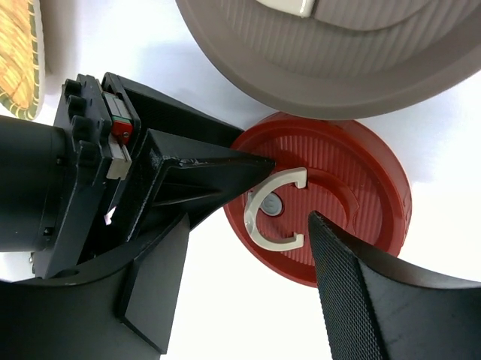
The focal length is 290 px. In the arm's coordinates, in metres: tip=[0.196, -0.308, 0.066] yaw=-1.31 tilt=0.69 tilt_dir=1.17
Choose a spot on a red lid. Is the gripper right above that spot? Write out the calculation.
Red lid: pixel (353, 187)
Spot straight below the gripper: (279, 189)
Offset right in the picture: about 0.040 m
Offset up in the picture: about 0.012 m
Picture right, in the arm's axes = (cos(yaw), sin(yaw)) = (cos(-1.31), sin(-1.31)) = (0.258, -0.966)
Picture up, in the arm's axes = (-sin(yaw), cos(yaw)) = (0.966, 0.258)
Move = offset right * picture right + offset up * picture up = 0.040 * (0.258, -0.966) + 0.012 * (0.966, 0.258) = (0.022, -0.036) m
Target = tip + move = (0.196, -0.308) + (0.022, -0.036) = (0.218, -0.344) m
Distance to move = sqrt(0.022^2 + (-0.036)^2) = 0.042 m
Lined up (within 0.02 m)? 0.042 >= 0.02, so no
